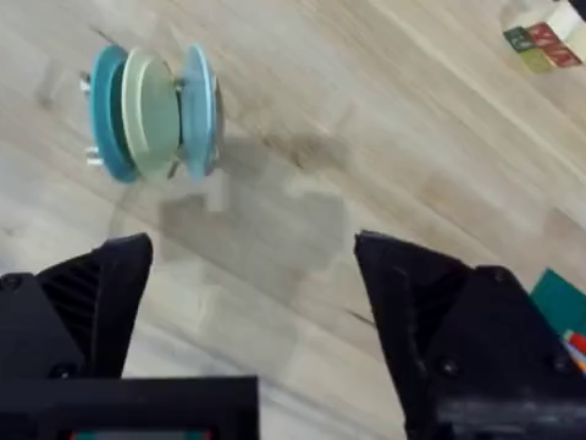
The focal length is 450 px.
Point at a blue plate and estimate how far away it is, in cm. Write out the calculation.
Location: (108, 67)
Edge pixels: (105, 50), (117, 180)
Span in the image = sqrt((117 - 105)^2 + (180 - 50)^2) = 131 px
Actual span: about 10.1 cm
Depth = focal length * actual span / span in the image = 450 * 10.1 / 131 = 34.7 cm
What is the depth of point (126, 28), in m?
0.426
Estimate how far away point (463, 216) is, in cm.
51.9
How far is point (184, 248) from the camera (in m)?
0.468
